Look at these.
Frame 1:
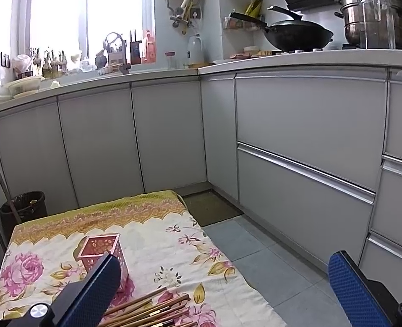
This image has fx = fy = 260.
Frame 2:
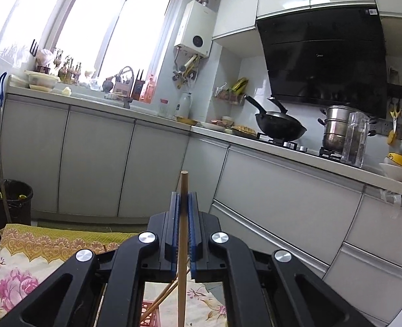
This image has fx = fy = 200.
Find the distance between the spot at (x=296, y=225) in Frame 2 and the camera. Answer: 73.8cm
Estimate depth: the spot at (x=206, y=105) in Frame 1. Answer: 142.4cm
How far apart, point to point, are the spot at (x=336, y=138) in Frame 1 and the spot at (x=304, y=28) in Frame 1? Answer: 58.5cm
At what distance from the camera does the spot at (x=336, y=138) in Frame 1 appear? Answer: 66.5cm
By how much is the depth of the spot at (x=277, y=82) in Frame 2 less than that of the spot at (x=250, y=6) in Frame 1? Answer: 25.2cm
